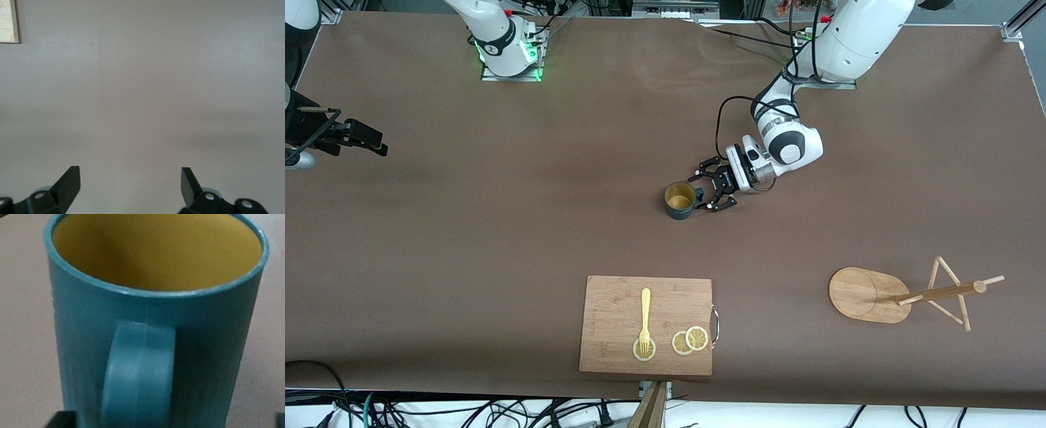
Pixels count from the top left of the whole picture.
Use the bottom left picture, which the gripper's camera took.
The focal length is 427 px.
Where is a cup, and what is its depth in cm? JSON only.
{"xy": [179, 316], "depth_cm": 12.8}
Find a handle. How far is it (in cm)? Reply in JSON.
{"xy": [136, 414], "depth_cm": 11.3}
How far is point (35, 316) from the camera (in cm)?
25.0
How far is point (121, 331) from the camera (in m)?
0.12
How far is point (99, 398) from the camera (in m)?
0.15
